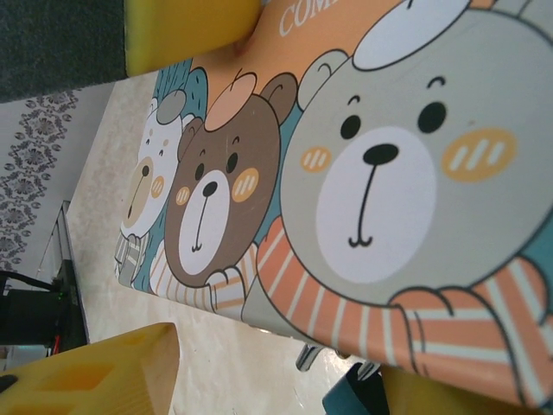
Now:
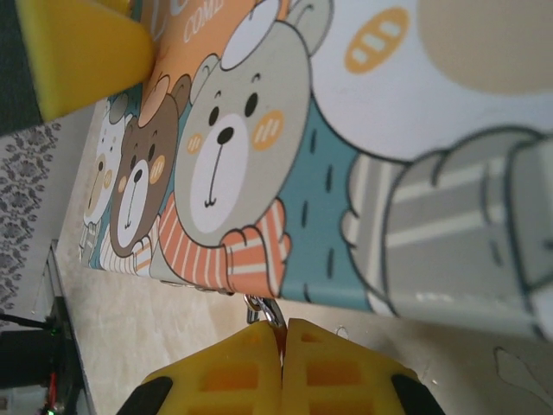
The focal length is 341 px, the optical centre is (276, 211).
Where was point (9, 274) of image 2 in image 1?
[19, 230]
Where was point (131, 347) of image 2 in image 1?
[141, 325]
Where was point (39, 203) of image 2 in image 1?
[54, 163]
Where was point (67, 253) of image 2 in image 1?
[78, 216]
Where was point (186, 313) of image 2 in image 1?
hidden
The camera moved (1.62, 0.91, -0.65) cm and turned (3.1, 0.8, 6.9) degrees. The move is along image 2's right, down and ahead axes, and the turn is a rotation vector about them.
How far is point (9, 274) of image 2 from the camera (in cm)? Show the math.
Same point in image 1: (19, 230)
Lens distortion: small
Corrected for the turn = (19, 230) rotated by (-3.1, -0.8, -6.9) degrees = (15, 280)
Disparity in x = 15 - 9 = 6 px, too small to triangulate
Depth: about 63.4 cm
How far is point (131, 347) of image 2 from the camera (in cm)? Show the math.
Same point in image 1: (141, 325)
Lens distortion: small
Corrected for the turn = (141, 325) rotated by (-3.1, -0.8, -6.9) degrees = (149, 363)
Disparity in x = 149 - 131 = 18 px
Pixels from centre = 149 - 276 = -127 px
Depth = (focal length * move right - pixels from centre * move ahead) / disparity = (341 * 1.62 - (-127) * (-0.65)) / 18 = (552.42 - 82.55) / 18 = 469.87 / 18 = 26.1 cm
